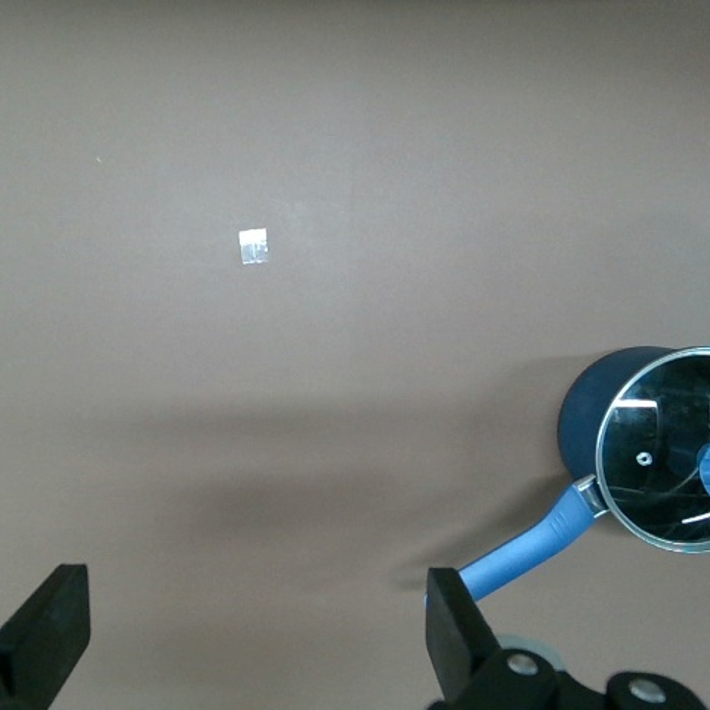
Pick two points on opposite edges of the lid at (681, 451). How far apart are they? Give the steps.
Real size ≈ 16.6 cm
Opposite edges: (681, 351), (681, 550)
Apparent size = 550 − 351 = 199 px
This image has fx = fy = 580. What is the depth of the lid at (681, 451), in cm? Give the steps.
Distance = focal length × real size ÷ apparent size = 580 × 16.6 ÷ 199 = 48.4 cm
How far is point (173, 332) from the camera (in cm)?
53.5
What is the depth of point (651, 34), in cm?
51.1
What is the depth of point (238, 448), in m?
0.547
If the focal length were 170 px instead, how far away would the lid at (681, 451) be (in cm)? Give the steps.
Distance = focal length × real size ÷ apparent size = 170 × 16.6 ÷ 199 = 14.2 cm
